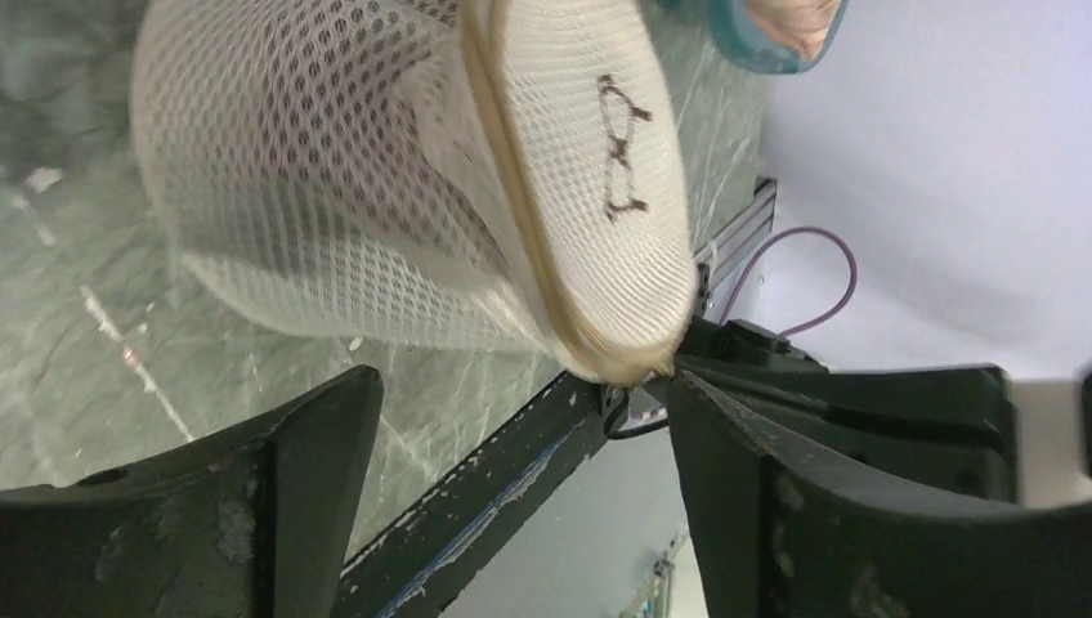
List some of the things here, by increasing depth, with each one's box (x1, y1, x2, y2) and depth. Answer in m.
- white mesh cap: [131, 0, 695, 384], 0.142 m
- teal plastic container: [707, 0, 850, 75], 0.318 m

